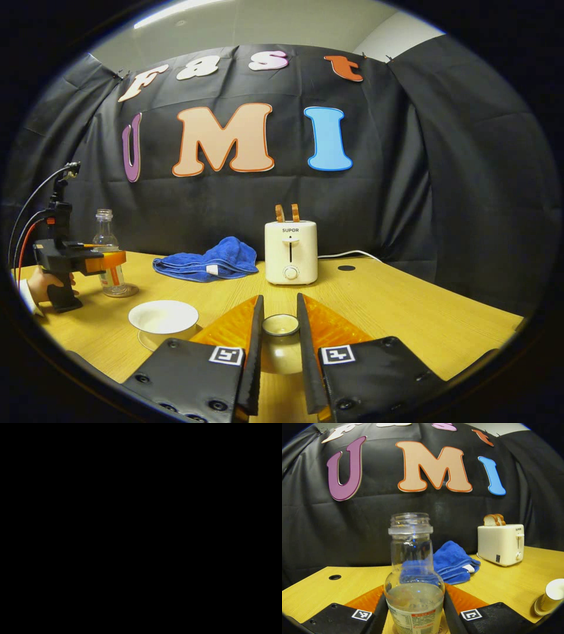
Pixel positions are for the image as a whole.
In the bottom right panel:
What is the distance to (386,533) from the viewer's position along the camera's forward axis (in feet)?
1.432

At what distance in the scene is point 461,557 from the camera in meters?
0.350

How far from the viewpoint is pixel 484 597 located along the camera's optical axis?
0.193 m

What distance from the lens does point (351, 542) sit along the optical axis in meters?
0.423

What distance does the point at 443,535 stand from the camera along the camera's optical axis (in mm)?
482

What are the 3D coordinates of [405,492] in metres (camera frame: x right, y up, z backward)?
(-0.068, 0.160, -0.434)

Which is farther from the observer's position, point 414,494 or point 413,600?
point 414,494

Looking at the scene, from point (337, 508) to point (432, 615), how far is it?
21.34 inches

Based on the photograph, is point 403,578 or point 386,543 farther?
point 386,543

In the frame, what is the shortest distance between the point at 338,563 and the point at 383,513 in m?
0.362

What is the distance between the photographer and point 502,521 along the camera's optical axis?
1.292 ft

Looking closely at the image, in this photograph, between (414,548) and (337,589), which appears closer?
(414,548)

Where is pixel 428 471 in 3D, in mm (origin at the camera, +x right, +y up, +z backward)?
(24, 272, -430)

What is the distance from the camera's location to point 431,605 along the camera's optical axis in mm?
82

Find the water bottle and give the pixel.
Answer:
(414, 589)

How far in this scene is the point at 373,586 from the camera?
28.3 cm

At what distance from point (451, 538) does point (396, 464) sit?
44.0 cm

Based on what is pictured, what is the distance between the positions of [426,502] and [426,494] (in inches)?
1.57
